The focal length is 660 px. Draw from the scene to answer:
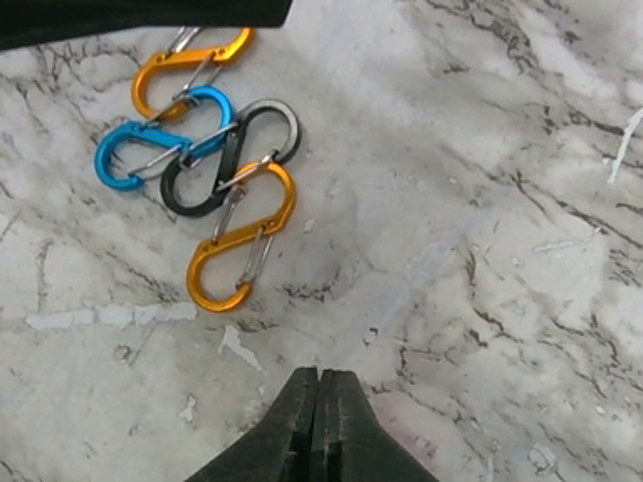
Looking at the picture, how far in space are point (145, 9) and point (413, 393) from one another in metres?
0.126

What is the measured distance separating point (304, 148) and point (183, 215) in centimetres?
4.5

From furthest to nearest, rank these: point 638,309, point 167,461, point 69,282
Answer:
point 69,282, point 167,461, point 638,309

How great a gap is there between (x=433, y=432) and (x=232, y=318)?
0.073 metres

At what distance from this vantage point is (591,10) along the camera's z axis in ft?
0.673

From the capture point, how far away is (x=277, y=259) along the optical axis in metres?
0.213

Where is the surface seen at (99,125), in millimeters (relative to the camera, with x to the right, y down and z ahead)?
(-78, -40, 240)

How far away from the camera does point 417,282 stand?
0.656ft

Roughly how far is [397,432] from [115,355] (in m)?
0.097

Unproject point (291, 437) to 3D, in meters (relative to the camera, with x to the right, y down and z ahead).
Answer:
(-0.005, 0.030, 0.098)

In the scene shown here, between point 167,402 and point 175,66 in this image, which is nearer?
point 167,402

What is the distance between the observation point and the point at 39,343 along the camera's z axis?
0.227 m

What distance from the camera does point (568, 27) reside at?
206 millimetres

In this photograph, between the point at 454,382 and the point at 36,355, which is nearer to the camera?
the point at 454,382

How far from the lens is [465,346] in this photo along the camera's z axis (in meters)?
0.192

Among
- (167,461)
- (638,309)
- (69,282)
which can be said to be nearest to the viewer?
(638,309)

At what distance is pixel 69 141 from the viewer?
242 mm

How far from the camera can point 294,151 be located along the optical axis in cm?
21.8

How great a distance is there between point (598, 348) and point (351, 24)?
12.9cm

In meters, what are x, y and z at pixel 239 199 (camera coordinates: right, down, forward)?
(-0.027, -0.013, 0.219)

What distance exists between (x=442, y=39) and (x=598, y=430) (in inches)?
5.07

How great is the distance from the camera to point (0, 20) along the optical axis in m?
0.112

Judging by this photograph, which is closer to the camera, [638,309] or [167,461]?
[638,309]
